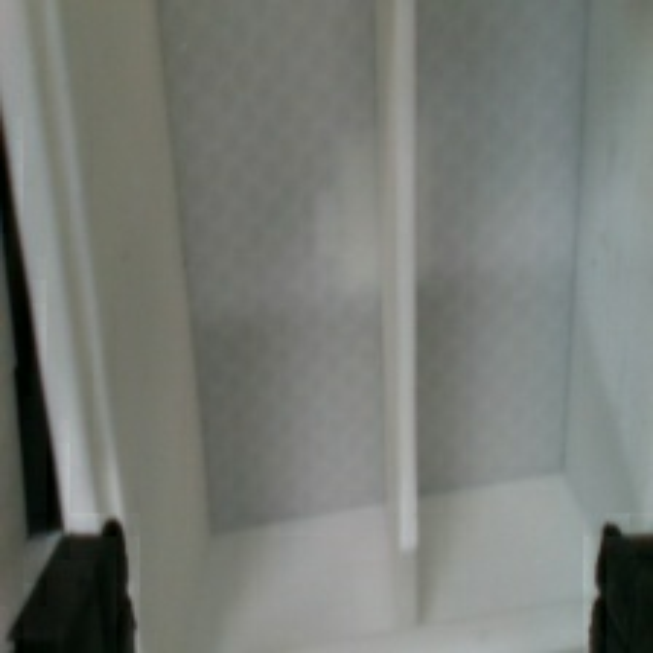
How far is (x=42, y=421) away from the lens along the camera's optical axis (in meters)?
0.151

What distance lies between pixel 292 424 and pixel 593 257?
0.098 metres

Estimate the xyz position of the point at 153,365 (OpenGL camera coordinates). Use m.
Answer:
(-0.044, -0.006, -0.115)

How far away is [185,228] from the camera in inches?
5.55

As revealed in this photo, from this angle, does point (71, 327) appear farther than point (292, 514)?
No

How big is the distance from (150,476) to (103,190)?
4.0 cm

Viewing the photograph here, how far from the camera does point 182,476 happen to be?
0.133 m

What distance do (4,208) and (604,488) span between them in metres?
0.187

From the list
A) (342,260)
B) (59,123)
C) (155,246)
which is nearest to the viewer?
(59,123)

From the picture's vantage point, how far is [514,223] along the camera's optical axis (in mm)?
145

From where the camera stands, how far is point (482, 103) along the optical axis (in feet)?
0.451

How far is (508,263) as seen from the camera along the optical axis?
14.7cm

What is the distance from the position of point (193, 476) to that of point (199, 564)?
0.053 feet

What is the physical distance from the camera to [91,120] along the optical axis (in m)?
0.091

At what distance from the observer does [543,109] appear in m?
0.138

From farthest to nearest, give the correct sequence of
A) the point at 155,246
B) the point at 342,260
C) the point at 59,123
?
the point at 342,260 → the point at 155,246 → the point at 59,123

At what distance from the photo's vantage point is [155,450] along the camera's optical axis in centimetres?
11.5

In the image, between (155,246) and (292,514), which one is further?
(292,514)

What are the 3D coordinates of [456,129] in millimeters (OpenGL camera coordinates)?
(38, 32, -139)

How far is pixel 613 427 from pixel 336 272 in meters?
0.085

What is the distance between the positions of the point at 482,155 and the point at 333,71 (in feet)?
0.156

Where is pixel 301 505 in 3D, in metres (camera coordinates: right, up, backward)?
(-0.010, -0.036, -0.160)
